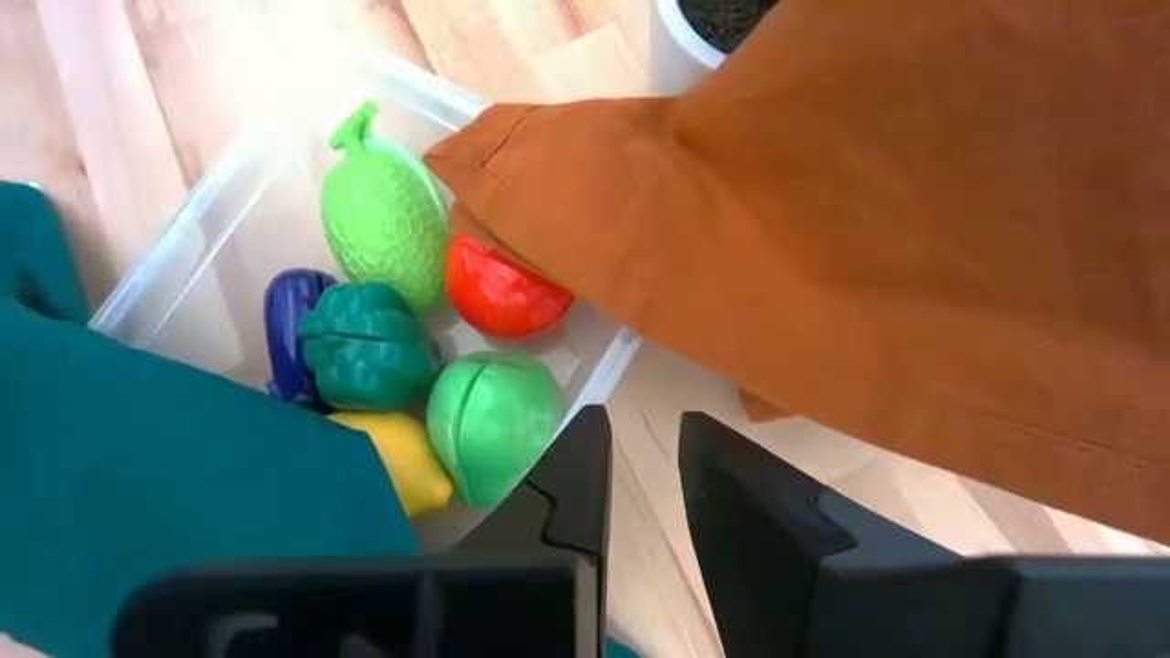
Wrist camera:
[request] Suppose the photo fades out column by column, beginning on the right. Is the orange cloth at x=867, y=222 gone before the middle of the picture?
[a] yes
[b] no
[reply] [a]
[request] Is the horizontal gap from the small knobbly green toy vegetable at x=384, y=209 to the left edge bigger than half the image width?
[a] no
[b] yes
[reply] [a]
